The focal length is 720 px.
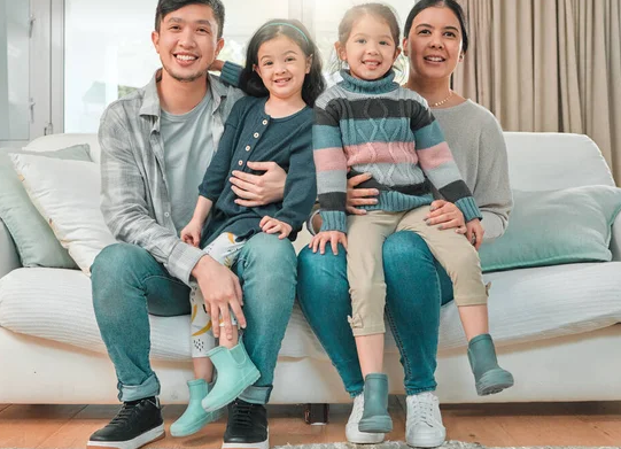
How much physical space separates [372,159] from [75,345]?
0.86 metres

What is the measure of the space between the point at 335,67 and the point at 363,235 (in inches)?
22.9

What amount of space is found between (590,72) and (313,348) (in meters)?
2.89

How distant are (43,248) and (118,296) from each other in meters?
0.48

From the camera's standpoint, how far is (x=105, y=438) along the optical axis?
1523mm

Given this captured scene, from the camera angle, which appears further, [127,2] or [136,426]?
[127,2]

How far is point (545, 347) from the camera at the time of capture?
5.97 ft

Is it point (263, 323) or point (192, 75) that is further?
point (192, 75)

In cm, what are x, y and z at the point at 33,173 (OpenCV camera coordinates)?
(-75, -14, 196)

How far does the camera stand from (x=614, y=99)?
155 inches

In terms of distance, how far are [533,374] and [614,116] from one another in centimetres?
260

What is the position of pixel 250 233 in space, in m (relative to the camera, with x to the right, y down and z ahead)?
(-0.14, 0.02, 1.71)

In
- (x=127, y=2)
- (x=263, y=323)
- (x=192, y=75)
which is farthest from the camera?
(x=127, y=2)

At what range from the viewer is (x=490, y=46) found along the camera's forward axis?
13.0 feet

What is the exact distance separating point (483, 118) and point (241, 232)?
29.8 inches

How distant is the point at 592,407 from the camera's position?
1.96 metres

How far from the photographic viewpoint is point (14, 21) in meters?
4.30

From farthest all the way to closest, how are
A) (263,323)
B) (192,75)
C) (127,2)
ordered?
(127,2), (192,75), (263,323)

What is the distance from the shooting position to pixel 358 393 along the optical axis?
1.65 m

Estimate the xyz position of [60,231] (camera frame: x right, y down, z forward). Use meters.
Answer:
(-0.66, 0.02, 1.90)

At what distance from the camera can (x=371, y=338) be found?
1.55 meters

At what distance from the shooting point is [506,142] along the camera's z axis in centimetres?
237

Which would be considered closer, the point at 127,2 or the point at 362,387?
the point at 362,387
